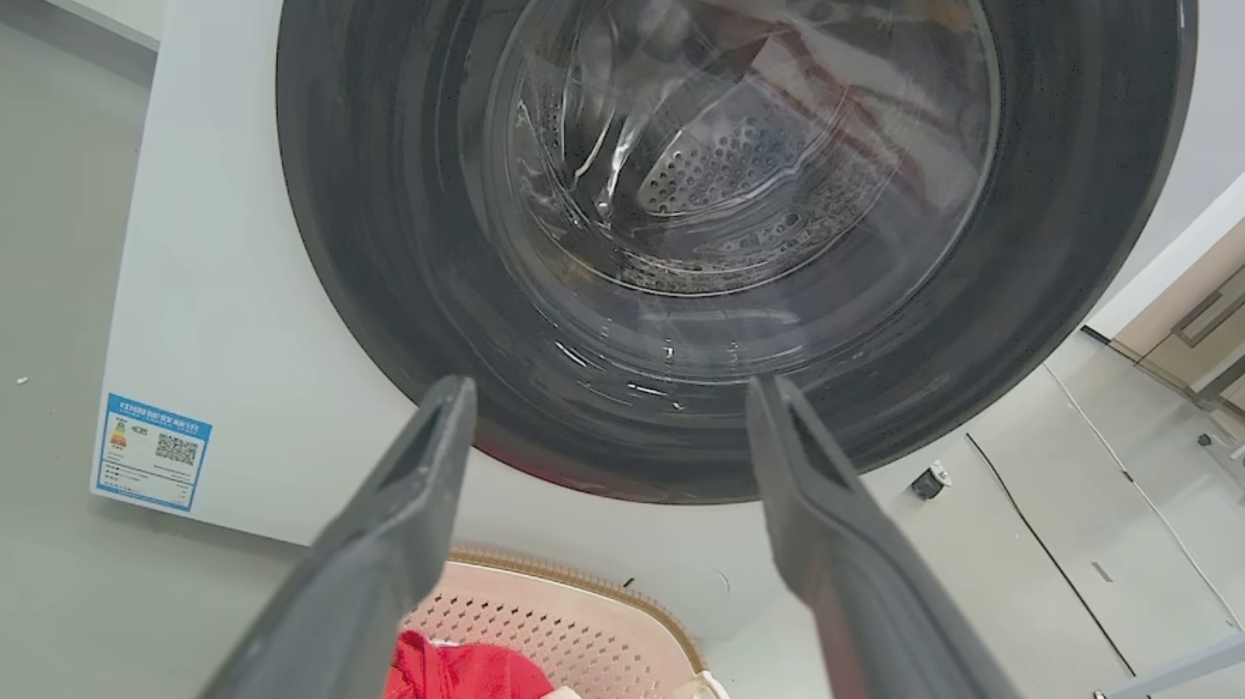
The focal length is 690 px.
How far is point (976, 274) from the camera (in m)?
0.444
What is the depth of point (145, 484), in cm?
54.1
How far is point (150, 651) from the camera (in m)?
0.488
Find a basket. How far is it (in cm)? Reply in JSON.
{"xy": [601, 637], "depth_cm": 56.5}
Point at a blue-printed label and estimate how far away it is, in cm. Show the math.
Pixel: (157, 440)
Edges: (101, 440), (201, 466)
Span in pixels = √((201 - 101)² + (466 - 440)²) = 103 px
Real span ≈ 7.4 cm
Distance from the camera = focal length · real span / span in pixels = 690 · 7.4 / 103 = 49.6 cm
